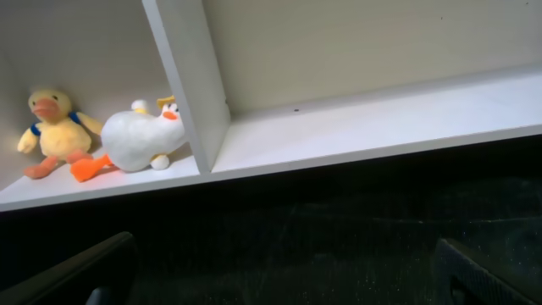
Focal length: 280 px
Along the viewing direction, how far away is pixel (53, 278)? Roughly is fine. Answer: 0.06 meters.
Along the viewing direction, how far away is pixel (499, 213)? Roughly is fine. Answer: 0.31 meters.
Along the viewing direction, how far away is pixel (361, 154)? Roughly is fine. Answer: 0.30 meters.
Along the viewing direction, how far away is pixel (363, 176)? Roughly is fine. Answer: 0.41 meters.
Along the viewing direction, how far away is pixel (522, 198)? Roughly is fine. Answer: 0.32 meters.
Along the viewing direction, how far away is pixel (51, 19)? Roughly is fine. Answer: 0.40 meters.
